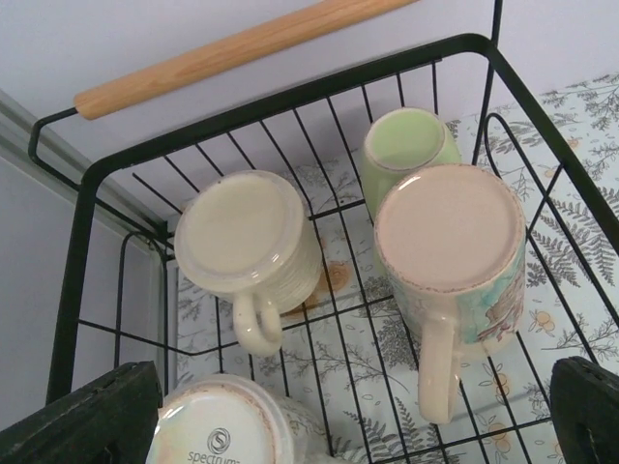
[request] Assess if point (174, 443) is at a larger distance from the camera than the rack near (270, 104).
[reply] no
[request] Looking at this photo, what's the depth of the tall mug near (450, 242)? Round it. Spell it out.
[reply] twenty centimetres
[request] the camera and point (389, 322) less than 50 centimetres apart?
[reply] yes
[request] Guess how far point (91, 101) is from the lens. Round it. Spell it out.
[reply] twenty-eight centimetres
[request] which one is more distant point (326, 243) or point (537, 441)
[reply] point (326, 243)
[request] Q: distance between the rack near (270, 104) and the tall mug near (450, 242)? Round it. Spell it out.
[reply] seventeen centimetres
